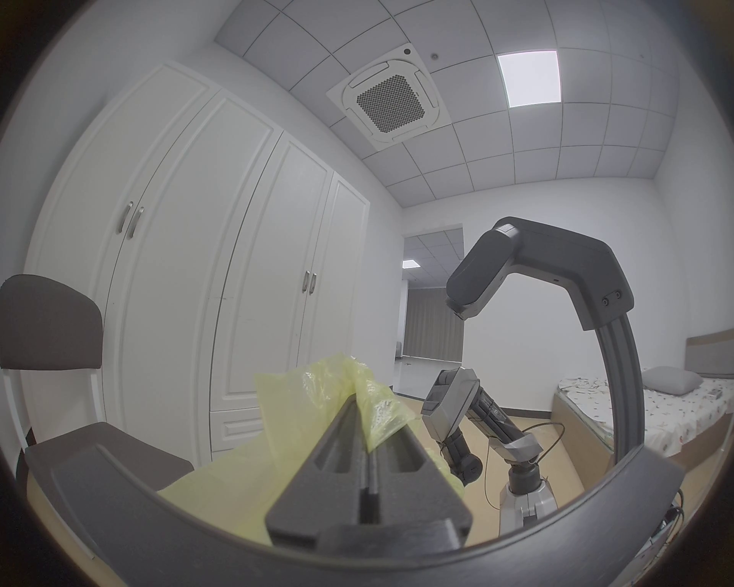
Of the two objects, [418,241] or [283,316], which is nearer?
[283,316]

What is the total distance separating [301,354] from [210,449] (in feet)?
1.94

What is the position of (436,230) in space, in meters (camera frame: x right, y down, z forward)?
(1.048, -0.960, 2.820)

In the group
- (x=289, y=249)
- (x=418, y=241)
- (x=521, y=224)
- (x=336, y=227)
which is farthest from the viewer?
(x=418, y=241)

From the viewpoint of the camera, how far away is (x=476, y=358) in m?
2.10

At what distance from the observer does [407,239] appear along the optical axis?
4191mm

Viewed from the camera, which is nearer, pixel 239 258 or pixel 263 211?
pixel 239 258

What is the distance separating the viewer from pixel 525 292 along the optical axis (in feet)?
6.22

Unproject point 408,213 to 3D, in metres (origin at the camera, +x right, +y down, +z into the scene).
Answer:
(0.702, -1.353, 3.141)

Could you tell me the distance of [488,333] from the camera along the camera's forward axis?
2081 mm

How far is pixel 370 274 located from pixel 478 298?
224.0 cm

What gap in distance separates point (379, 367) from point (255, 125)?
260.3cm

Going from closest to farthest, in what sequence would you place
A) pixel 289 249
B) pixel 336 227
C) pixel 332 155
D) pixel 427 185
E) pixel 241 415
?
pixel 241 415, pixel 289 249, pixel 336 227, pixel 332 155, pixel 427 185

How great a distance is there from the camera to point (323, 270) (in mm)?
1065

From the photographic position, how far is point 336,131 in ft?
6.11

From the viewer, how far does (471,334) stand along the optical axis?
216.7cm

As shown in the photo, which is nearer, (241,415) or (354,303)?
(241,415)

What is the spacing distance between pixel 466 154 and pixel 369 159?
1195 mm

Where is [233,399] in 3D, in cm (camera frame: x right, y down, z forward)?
(-53.3, 42.4, 64.3)

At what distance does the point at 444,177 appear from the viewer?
2329mm

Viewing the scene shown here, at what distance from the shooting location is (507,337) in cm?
193.9

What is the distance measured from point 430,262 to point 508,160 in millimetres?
3521

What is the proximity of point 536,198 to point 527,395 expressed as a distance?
2399 mm
